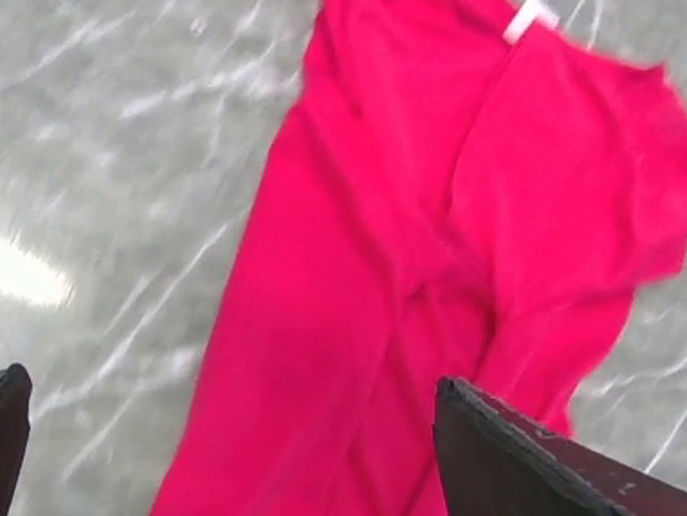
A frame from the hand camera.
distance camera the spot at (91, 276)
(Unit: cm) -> 33.7 centimetres.
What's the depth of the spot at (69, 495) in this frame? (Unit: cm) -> 31.7 centimetres.
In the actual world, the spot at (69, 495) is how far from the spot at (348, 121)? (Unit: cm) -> 24.2 centimetres.
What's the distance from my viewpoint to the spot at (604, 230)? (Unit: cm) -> 45.1 centimetres.
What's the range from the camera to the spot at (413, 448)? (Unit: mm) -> 384 millimetres.
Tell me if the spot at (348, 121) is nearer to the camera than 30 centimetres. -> No.
